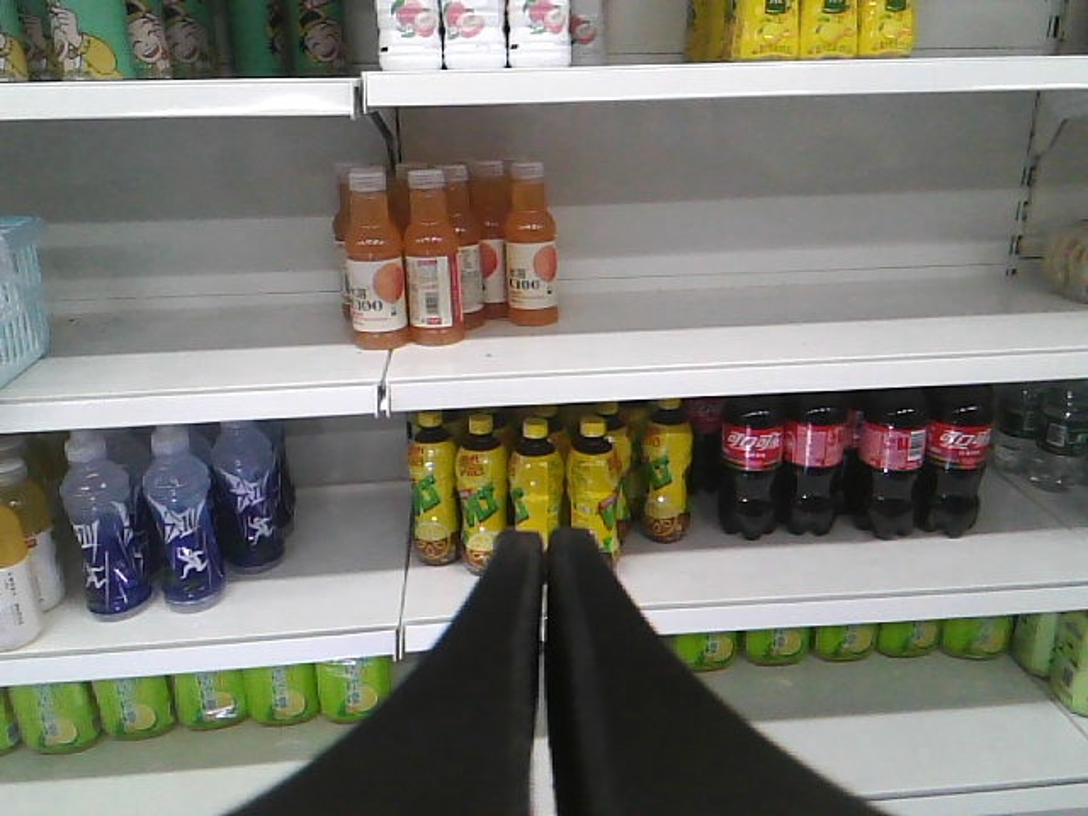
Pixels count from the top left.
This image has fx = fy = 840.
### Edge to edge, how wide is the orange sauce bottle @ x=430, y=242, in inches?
2.2

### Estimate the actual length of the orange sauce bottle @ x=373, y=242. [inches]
7.8

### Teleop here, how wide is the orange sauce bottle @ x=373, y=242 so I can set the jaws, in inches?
2.3

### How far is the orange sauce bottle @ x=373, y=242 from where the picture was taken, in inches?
36.7

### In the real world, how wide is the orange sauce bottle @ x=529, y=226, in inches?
2.4

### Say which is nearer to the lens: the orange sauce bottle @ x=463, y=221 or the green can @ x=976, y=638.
orange sauce bottle

